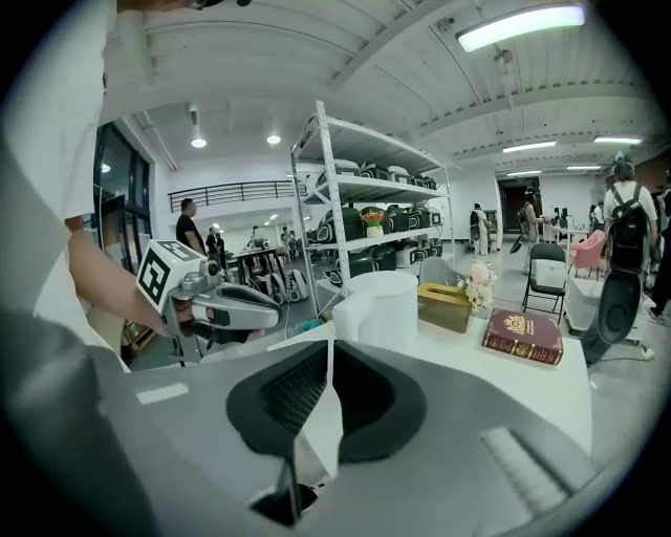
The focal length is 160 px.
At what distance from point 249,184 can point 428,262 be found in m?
7.13

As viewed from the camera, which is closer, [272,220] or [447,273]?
[447,273]

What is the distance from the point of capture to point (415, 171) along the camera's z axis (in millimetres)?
1993

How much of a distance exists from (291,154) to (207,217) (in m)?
6.14

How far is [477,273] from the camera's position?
1.180 ft

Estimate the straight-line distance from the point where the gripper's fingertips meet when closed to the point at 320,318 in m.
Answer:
1.56

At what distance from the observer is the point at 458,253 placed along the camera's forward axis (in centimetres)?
421.9

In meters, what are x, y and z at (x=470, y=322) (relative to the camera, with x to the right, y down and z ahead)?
(0.447, 0.191, 0.405)

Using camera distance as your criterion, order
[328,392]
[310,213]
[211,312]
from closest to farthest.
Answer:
1. [211,312]
2. [328,392]
3. [310,213]

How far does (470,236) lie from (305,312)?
570.8 centimetres

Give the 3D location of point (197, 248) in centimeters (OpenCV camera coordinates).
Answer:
(-172.6, -20.2, 167.3)

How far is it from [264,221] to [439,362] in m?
7.23

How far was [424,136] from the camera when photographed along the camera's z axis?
2253 millimetres

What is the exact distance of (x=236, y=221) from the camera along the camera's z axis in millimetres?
5894

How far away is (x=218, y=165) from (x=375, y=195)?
671.1 centimetres

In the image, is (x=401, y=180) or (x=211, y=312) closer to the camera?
(x=211, y=312)

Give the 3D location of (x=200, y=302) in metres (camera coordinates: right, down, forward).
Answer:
(-0.154, 0.045, 0.152)

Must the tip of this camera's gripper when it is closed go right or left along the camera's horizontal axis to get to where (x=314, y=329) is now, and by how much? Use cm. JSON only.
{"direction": "left", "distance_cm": 6.4}

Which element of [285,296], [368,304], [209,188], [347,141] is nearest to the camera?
[368,304]

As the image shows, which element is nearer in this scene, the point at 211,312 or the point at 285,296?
the point at 211,312

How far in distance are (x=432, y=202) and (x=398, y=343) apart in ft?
20.97

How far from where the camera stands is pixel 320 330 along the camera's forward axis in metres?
0.56

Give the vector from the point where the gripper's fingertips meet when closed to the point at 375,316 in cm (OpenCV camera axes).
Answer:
(7.3, 2.7, 12.6)

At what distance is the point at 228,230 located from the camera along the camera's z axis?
5756mm

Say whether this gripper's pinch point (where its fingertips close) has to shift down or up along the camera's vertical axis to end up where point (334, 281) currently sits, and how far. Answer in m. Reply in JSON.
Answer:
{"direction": "down", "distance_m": 0.094}

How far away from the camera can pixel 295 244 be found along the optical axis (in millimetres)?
6584

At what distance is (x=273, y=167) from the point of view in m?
6.00
